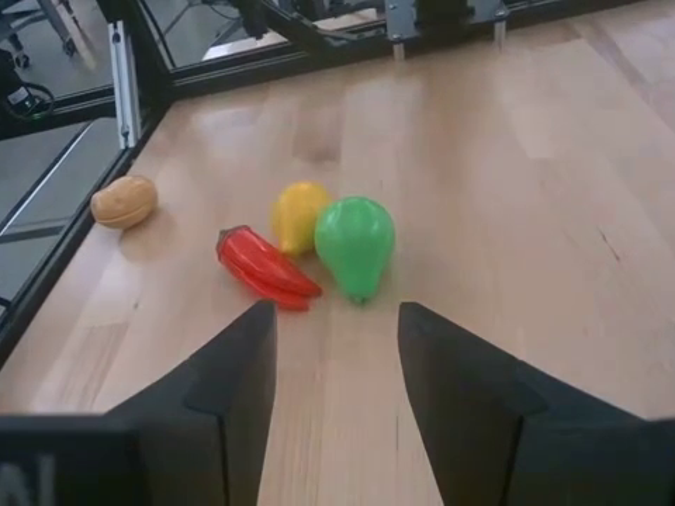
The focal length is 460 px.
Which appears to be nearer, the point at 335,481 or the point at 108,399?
the point at 335,481

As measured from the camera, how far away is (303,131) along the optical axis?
45.0 centimetres

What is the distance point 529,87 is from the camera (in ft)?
1.363

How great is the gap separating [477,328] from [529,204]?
4.18 inches

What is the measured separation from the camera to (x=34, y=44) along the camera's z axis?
4155mm

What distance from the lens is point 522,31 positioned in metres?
0.503

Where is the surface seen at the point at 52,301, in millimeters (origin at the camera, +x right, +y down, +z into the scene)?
(-224, 38, 340)

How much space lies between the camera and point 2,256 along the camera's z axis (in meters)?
1.999

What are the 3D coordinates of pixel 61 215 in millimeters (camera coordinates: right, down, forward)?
(-1389, -187, 2169)

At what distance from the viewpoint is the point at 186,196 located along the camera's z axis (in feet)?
1.348

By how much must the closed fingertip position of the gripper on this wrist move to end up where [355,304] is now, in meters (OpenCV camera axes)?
(0.009, 0.013, 0.169)

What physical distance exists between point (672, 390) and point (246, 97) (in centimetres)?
49.0

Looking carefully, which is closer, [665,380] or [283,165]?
[665,380]

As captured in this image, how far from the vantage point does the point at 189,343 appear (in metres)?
0.282

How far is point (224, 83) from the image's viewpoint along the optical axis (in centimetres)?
56.9

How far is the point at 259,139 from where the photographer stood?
1.506 ft

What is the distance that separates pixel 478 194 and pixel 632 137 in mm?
118

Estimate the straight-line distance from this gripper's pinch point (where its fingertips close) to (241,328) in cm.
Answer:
3.1

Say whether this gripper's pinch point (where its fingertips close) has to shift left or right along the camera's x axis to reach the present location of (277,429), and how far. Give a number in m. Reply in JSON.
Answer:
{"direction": "left", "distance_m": 0.032}

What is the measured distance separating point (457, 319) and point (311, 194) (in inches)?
4.81

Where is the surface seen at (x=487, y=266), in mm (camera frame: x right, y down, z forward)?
(89, 8, 280)

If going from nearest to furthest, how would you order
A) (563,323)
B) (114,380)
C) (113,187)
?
(563,323)
(114,380)
(113,187)

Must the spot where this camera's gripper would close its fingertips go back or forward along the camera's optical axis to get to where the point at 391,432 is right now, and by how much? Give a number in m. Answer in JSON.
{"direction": "forward", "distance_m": 0.108}

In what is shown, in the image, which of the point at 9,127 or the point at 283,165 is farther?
the point at 9,127

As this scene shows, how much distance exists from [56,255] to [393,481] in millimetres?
339

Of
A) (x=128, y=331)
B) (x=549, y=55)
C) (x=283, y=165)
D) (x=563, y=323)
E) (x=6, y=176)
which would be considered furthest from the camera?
(x=6, y=176)

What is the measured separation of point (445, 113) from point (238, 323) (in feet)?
1.227
